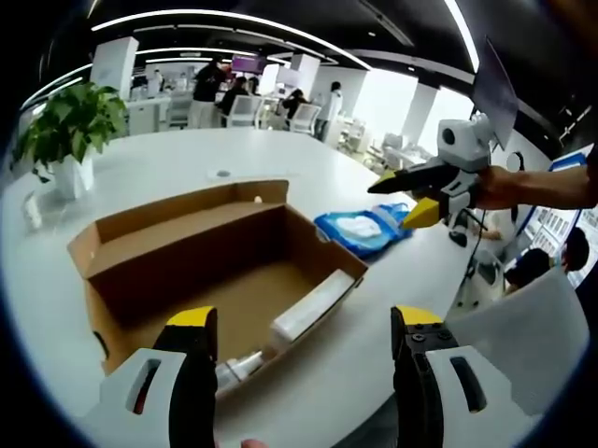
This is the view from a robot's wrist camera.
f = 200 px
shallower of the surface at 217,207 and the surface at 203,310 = the surface at 203,310
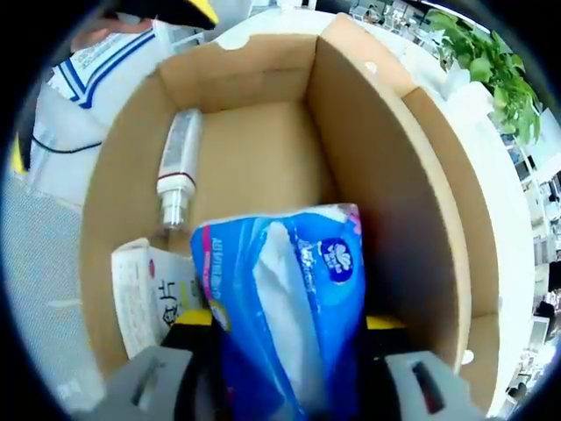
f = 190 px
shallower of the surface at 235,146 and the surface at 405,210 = the surface at 405,210
